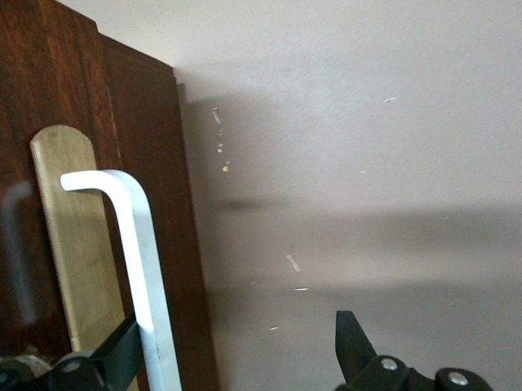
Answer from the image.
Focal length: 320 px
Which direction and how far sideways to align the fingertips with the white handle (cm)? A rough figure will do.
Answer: 4 cm left
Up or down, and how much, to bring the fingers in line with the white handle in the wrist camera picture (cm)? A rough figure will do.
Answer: 7 cm up
